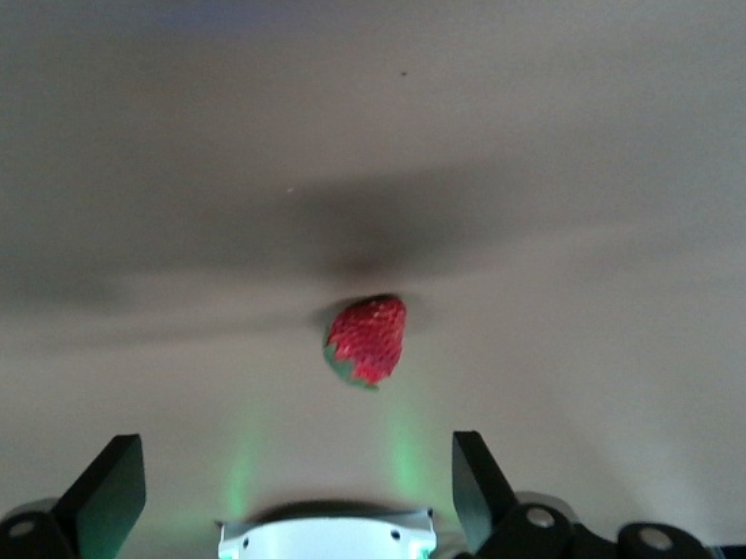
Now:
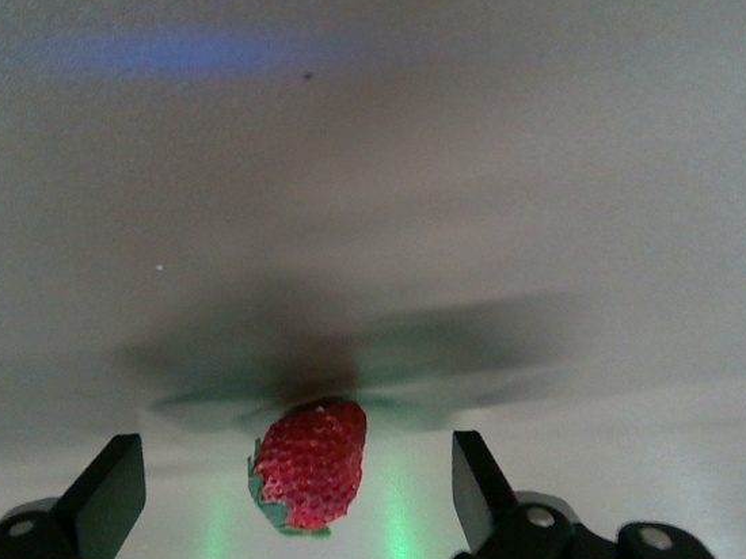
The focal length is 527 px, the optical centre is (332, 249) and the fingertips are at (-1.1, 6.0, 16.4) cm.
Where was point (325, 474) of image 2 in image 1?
[380, 341]
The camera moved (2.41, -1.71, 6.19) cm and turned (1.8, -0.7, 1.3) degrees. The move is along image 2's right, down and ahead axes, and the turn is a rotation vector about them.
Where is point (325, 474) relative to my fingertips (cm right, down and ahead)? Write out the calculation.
In image 1: (380, 341)
Lens distortion: small
Corrected for the turn = (380, 341) rotated by (-1.8, 0.7, -1.3) degrees = (389, 357)
Disparity in y = 357 - 474 = -117 px
Pixels from centre = 357 - 249 = 108 px
Depth = (focal length * move down - pixels from centre * move ahead) / disparity = (527 * (-1.71) - 108 * 6.19) / (-117) = (-901.17 - 668.52) / (-117) = -1569.69 / (-117) = 13.4 cm
Right of the camera = (x - centre x) * depth / focal length = (325 - 332) * 13.4 / 527 = -0.2 cm
Down from the camera = (y - centre y) * depth / focal length = (474 - 249) * 13.4 / 527 = 5.7 cm
From the fingertips = (right, down, depth) - fingertips = (-0.2, 5.7, 13.4) - (-1.1, 6.0, 16.4) = (0.9, -0.3, -3.0) cm
Would closing now pinch that exact spot? maybe
